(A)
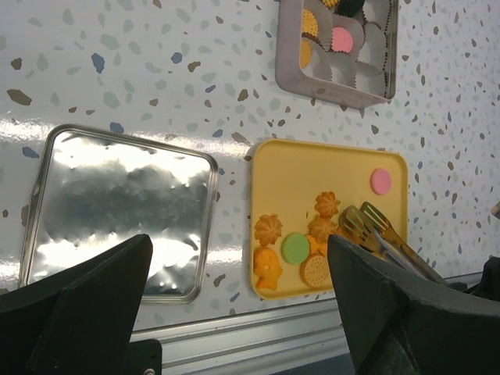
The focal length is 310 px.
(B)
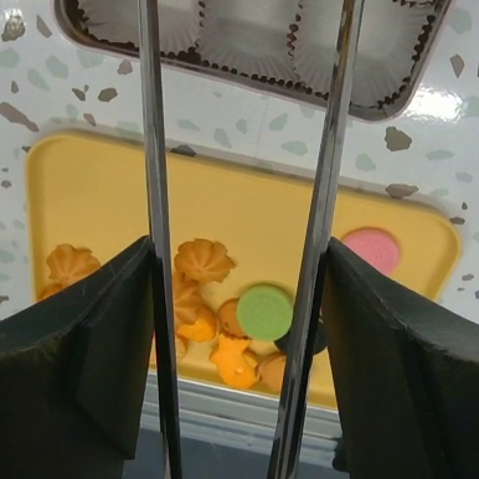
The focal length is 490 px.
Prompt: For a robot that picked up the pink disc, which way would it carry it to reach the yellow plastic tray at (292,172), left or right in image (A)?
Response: Left.

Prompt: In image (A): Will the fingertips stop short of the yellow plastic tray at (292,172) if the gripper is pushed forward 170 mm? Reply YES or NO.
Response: YES.

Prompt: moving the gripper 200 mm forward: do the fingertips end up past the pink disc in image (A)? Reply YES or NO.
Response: NO.

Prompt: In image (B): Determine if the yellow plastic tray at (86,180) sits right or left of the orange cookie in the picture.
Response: Left.

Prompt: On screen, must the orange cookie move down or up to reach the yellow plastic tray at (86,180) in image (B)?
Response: Up.

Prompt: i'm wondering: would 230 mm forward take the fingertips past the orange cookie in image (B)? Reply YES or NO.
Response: YES.

